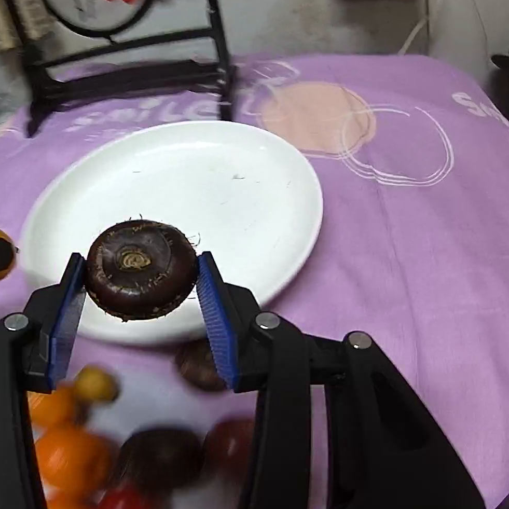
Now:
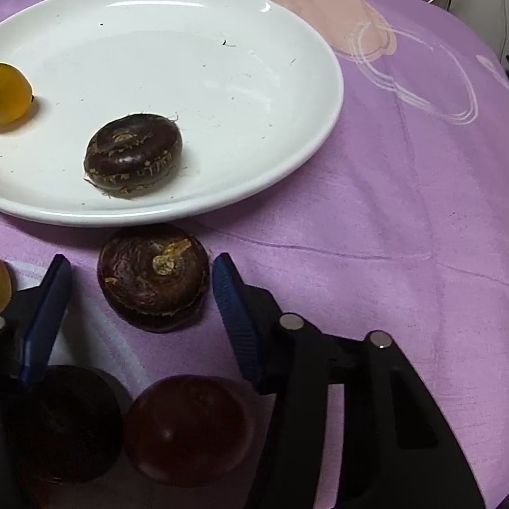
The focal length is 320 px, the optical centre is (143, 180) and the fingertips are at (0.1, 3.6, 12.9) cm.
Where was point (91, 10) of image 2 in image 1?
[127, 160]
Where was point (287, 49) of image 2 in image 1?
[283, 174]
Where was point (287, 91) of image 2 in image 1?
[286, 212]
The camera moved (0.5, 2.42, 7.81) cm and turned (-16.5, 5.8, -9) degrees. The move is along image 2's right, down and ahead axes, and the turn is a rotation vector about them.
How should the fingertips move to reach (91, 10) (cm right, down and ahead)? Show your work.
In image 1: (127, 160)
Lens distortion: too large to triangulate
Estimated depth: about 25.8 cm
Right of the camera: about -4.7 cm
Down from the camera: about -15.4 cm
Offset = (right, down, depth) - fingertips = (-4.7, -15.4, 25.8) - (0.1, 3.6, 12.9) = (-4.8, -19.0, 12.9) cm
Between the fingers? no
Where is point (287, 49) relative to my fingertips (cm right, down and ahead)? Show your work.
In image 1: (283, 174)
Lens distortion: too large to triangulate
Estimated depth: about 19.5 cm
Right of the camera: about 10.1 cm
Down from the camera: about -9.2 cm
Offset = (right, down, depth) - fingertips = (10.1, -9.2, 19.5) - (0.1, 3.6, 12.9) = (10.0, -12.8, 6.6) cm
Between the fingers? no
